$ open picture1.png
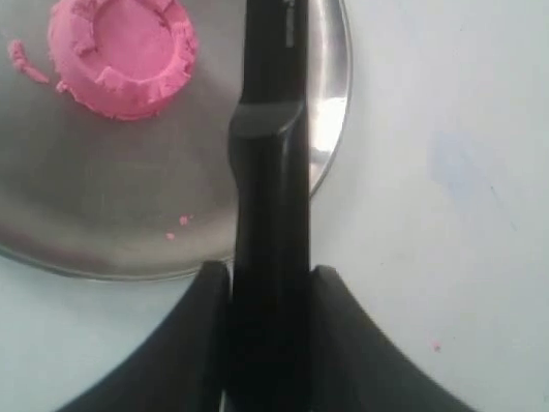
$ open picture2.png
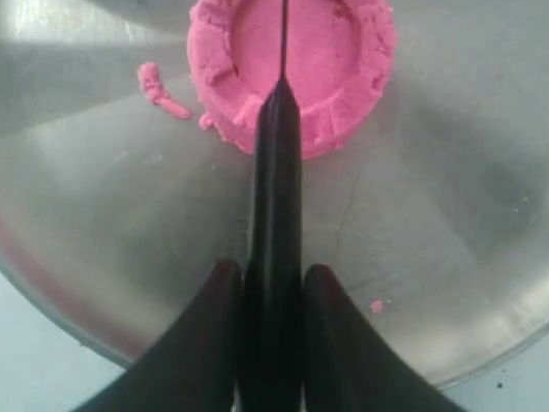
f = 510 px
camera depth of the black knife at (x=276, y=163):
5 inches
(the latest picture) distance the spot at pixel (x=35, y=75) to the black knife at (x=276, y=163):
4 inches
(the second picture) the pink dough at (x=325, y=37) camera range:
6 inches
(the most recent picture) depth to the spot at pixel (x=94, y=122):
7 inches
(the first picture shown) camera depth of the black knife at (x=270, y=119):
5 inches
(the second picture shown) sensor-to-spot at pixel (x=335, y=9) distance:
6 inches
